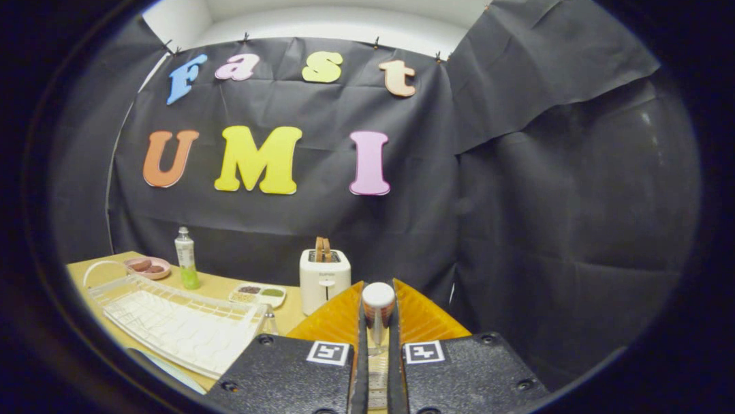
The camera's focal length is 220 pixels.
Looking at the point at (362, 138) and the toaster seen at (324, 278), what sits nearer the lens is the toaster seen at (324, 278).
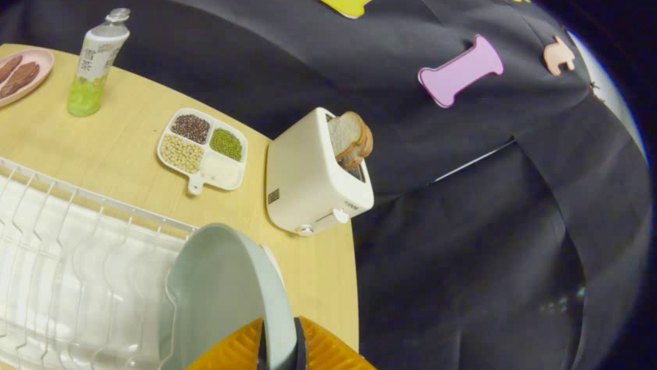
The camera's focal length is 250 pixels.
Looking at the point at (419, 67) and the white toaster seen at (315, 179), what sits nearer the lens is the white toaster seen at (315, 179).
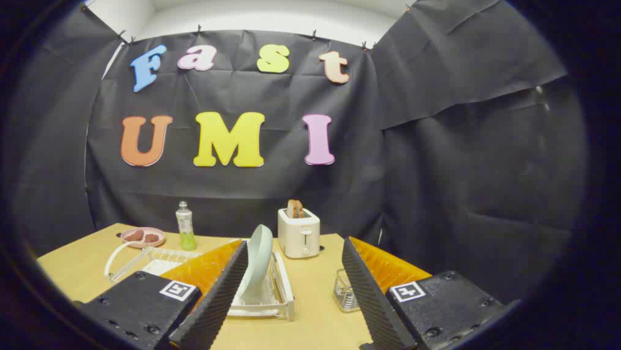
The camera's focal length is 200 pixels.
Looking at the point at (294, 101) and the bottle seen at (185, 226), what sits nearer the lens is the bottle seen at (185, 226).
